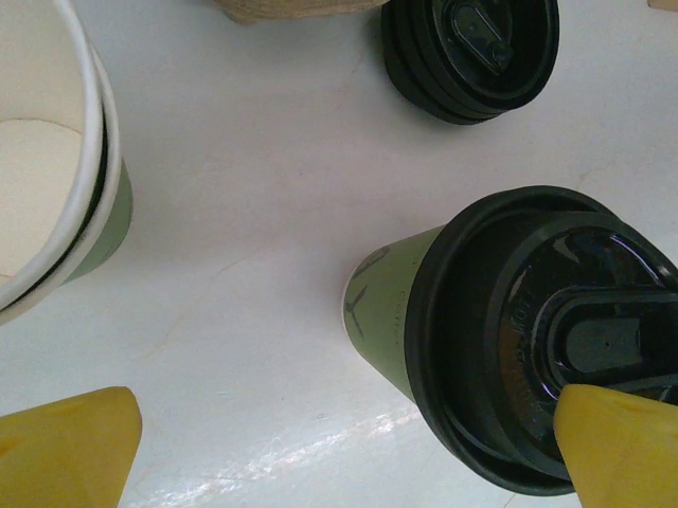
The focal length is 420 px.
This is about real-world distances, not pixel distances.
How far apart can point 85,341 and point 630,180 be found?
0.340m

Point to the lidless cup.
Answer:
(64, 180)

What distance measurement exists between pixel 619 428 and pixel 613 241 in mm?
57

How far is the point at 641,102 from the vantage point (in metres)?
0.290

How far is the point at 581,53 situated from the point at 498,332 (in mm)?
262

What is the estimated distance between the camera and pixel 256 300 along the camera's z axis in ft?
0.665

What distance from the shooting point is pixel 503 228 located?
11.1 centimetres

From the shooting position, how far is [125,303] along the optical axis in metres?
0.185

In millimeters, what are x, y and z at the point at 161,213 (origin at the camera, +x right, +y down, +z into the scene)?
(-82, -18, 190)

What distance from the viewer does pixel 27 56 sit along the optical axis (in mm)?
113

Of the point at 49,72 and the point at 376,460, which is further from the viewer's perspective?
the point at 376,460

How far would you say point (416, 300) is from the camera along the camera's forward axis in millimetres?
110

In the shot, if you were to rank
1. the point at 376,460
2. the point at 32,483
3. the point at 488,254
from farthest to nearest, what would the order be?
the point at 376,460, the point at 488,254, the point at 32,483

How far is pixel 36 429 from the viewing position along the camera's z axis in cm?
7.2

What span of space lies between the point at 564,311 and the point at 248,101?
0.169m

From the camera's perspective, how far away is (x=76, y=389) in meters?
0.178

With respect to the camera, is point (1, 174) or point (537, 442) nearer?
point (537, 442)

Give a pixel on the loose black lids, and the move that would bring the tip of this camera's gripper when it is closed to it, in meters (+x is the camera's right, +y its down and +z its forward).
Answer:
(470,53), offset (0.065, -0.137, 0.118)

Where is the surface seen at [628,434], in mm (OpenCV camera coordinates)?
(50, 31, 72)
